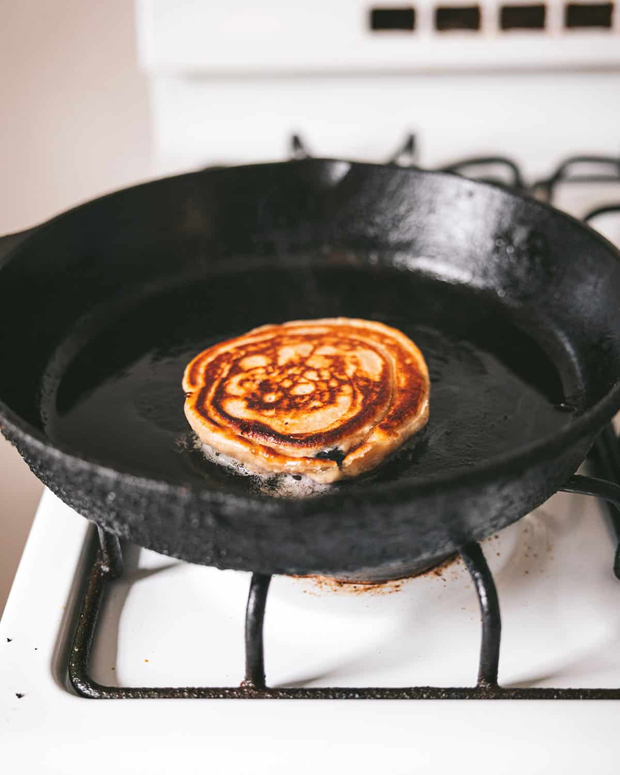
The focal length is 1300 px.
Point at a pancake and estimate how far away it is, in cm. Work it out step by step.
Pixel: (308, 397)
Edges: (185, 404), (429, 390)
Apparent size = sqrt((429 - 185)**2 + (404 - 390)**2) = 244 px
True size ~ 10.3 cm
Depth = focal length * true size / apparent size = 1300 * 10.3 / 244 = 54.9 cm
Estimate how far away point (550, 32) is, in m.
0.72
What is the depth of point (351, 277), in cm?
66.2
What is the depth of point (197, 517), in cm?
43.1
